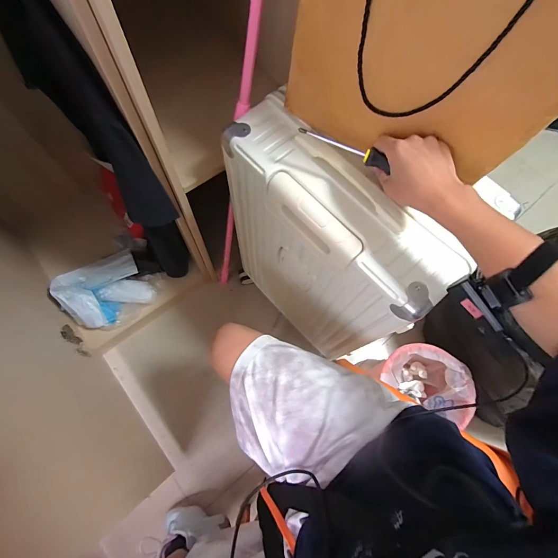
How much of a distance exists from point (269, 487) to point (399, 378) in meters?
0.555

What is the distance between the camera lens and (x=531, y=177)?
1.368 meters

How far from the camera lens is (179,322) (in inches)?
41.99

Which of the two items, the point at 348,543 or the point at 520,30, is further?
the point at 348,543

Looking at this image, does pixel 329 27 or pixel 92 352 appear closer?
pixel 329 27

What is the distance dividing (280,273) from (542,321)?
1.648ft

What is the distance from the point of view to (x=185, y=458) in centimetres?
93.4

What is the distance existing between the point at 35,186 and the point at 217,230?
558 mm

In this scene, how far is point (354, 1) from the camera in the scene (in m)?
0.346

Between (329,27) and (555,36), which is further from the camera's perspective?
(329,27)

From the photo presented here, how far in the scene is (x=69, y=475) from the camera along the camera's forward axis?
60.8 cm

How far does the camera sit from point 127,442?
0.784 metres

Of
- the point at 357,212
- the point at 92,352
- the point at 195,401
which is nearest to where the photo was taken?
the point at 357,212

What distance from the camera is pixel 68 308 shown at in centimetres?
90.9

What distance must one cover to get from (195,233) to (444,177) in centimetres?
57.6

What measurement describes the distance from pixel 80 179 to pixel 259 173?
826 mm

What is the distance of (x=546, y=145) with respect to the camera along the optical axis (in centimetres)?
134.5

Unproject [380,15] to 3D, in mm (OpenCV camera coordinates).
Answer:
(109, -281, 341)

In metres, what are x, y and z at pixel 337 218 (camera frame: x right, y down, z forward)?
(0.085, -0.088, 0.463)

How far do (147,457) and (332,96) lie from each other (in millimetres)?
901

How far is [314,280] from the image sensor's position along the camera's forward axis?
0.599m

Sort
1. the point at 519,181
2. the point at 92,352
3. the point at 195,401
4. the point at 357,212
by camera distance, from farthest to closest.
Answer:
the point at 519,181 > the point at 195,401 > the point at 92,352 > the point at 357,212

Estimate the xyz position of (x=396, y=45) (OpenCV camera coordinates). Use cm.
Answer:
(12.8, -25.4, 34.8)
